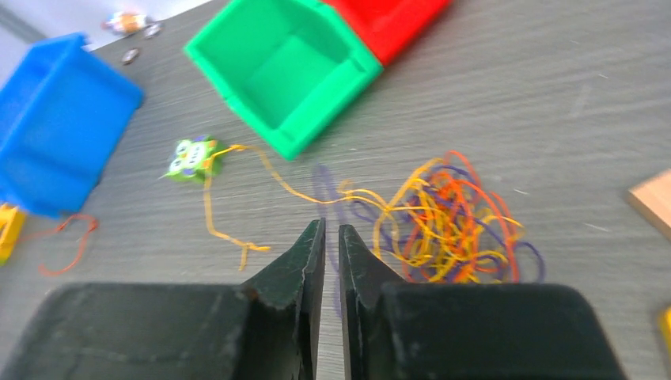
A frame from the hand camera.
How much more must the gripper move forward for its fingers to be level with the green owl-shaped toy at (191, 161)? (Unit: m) Approximately 0.188 m.
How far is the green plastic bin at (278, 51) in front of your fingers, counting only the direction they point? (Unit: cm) Approximately 31.7 cm.
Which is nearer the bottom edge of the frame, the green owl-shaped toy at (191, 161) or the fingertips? The fingertips.
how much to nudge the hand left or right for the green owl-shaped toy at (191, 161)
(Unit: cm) Left 16.2 cm.
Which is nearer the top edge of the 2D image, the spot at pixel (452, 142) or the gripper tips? The spot at pixel (452, 142).
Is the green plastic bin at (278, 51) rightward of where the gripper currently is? No.
